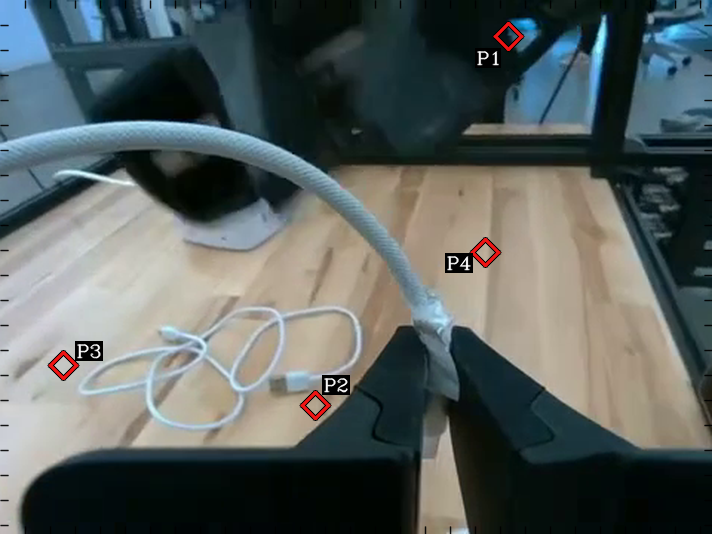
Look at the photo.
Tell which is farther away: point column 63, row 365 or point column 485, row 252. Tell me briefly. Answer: Point column 485, row 252, by depth.
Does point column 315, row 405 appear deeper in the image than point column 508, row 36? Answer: yes
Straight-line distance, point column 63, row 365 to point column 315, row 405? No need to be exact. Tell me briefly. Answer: Straight line: 224 mm.
